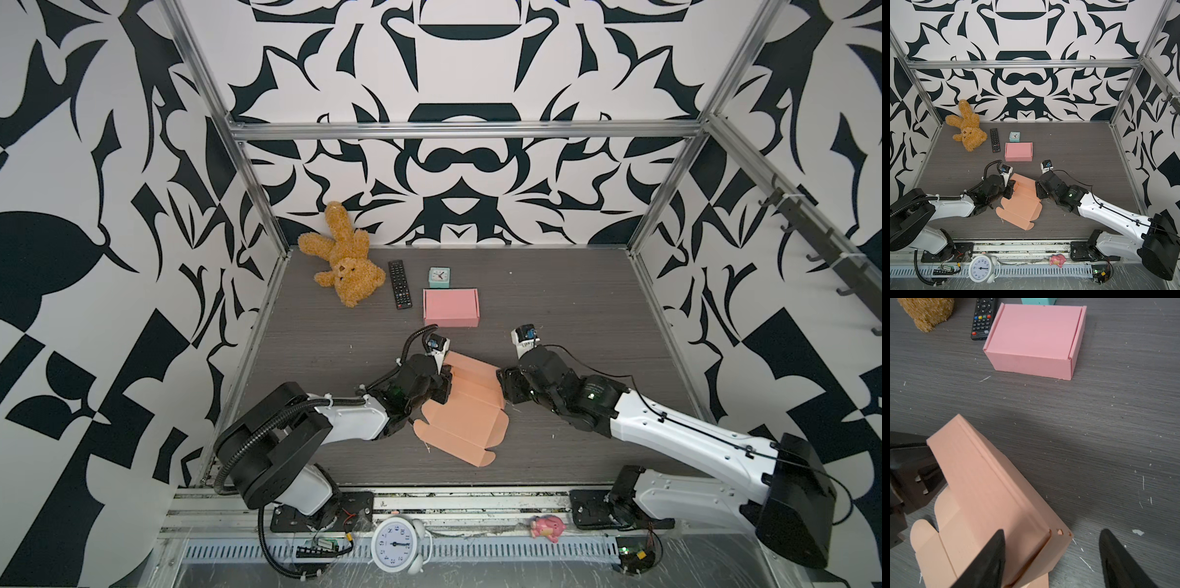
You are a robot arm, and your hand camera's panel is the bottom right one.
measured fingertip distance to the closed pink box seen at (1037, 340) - 26.5cm
